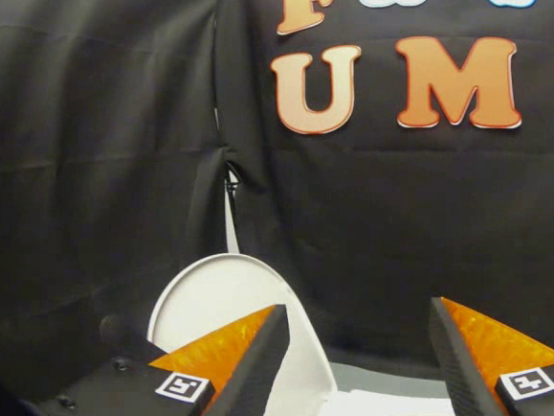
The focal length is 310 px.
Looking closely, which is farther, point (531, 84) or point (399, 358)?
point (399, 358)

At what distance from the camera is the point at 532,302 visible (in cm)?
83.3

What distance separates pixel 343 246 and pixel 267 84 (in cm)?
85.0

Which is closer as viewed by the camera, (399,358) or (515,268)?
(515,268)

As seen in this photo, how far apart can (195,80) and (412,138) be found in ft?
3.233

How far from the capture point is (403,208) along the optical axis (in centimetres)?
103.9

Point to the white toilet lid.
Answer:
[221, 299]

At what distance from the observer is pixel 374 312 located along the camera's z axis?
1265mm

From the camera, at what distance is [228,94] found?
1350mm

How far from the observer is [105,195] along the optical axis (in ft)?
3.227

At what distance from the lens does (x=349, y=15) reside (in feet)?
3.080

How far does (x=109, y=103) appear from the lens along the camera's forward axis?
0.933 meters

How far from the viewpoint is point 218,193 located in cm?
148.8

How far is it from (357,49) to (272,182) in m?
0.756

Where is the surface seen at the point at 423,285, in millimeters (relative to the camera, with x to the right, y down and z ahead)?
(551, 365, 1083)

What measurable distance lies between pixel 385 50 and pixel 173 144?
0.935 meters

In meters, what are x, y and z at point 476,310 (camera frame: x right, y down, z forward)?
(0.746, 0.501, 0.979)

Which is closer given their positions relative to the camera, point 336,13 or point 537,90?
point 537,90
